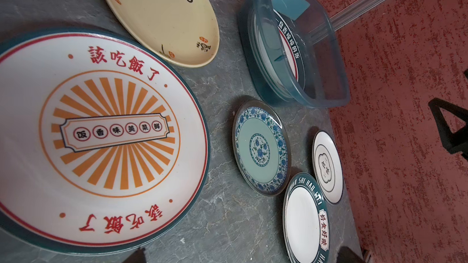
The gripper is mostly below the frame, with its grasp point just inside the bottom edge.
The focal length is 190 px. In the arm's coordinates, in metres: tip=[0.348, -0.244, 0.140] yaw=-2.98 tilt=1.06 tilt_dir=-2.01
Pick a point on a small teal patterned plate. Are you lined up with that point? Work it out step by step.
Small teal patterned plate: pixel (260, 138)
Going straight down, the gripper lands at: (147, 244)
Offset right in the picture: about 0.174 m
Offset up in the picture: about 0.145 m
Picture right, in the arm's axes = (cos(yaw), sin(yaw)) = (cos(-2.98), sin(-2.98)) = (-0.987, -0.161)
Picture up, in the arm's axes = (-sin(yaw), cos(yaw)) = (0.161, -0.987)
Move = offset right * picture right + offset up * picture up = 0.174 * (-0.987, -0.161) + 0.145 * (0.161, -0.987) = (-0.148, -0.171) m
Goal = tip + move = (0.348, -0.244) + (-0.148, -0.171) = (0.200, -0.415) m
Distance to move = sqrt((-0.148)^2 + (-0.171)^2) = 0.226 m
Lined up (within 0.02 m)? 0.226 >= 0.02, so no
